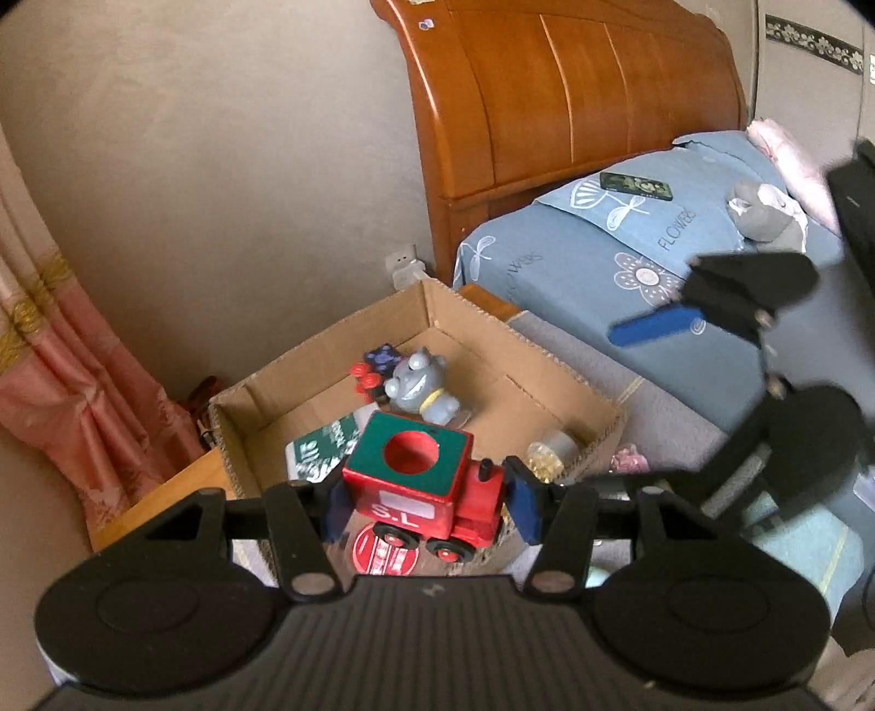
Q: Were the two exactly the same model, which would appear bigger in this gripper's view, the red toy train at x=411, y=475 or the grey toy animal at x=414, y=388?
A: the red toy train
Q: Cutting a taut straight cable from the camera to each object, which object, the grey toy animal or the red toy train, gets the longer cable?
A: the grey toy animal
